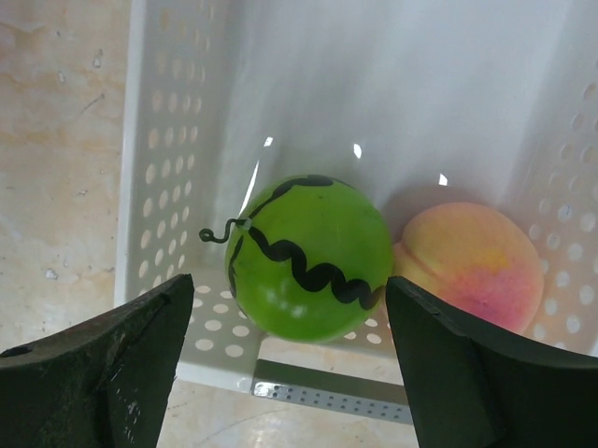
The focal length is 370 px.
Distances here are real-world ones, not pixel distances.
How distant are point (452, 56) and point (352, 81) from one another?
0.056 meters

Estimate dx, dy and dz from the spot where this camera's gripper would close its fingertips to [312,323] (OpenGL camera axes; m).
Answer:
(0.010, -0.022, -0.010)

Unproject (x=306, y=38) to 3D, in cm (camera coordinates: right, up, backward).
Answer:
(0.4, 10.3, -20.0)

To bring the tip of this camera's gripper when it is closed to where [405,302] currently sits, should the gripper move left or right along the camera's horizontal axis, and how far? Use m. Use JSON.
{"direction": "right", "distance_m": 0.039}

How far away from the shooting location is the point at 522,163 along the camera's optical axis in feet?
0.689

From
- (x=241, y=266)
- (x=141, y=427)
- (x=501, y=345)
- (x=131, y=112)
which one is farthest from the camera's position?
(x=241, y=266)

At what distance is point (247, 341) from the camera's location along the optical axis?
0.183 metres

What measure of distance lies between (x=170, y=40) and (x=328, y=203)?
0.301 feet

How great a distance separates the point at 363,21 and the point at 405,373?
176 mm

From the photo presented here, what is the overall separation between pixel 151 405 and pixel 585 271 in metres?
0.183

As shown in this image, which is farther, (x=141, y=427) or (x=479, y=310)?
(x=479, y=310)

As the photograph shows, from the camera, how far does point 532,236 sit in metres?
0.198

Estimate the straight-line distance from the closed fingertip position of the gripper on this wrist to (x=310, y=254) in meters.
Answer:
0.012

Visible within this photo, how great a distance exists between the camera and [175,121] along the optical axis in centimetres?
16.4

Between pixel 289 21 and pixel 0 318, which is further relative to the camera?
pixel 0 318

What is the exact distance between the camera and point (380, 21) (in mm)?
195

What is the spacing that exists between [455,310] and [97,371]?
0.292 feet

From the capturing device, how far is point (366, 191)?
8.76 inches

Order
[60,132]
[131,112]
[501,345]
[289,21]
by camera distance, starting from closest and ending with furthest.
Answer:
[501,345]
[131,112]
[289,21]
[60,132]

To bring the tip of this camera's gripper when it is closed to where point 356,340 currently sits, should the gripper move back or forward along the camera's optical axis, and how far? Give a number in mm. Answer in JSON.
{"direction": "forward", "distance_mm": 44}

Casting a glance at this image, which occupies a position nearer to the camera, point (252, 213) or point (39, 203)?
point (252, 213)

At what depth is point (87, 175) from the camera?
229mm

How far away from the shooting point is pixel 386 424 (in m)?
0.275

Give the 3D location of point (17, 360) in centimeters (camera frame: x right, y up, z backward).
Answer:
(-4.8, -2.3, -6.1)

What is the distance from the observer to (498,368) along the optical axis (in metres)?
0.068

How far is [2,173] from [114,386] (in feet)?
0.722

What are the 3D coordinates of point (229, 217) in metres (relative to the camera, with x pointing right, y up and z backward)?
(-0.044, 0.006, -0.231)
